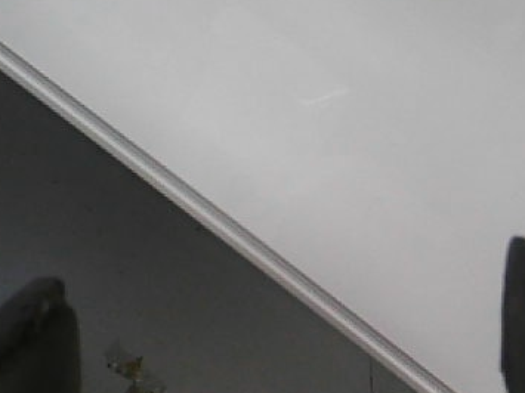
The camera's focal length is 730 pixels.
How far away along the pointing direction is the whiteboard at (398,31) from the gripper fingertips? Use cm.
Approx. 24.1 centimeters.
The gripper needs to line up with the whiteboard; what side-to-side move does that take? Use cm.
Right by 5.1 centimeters.
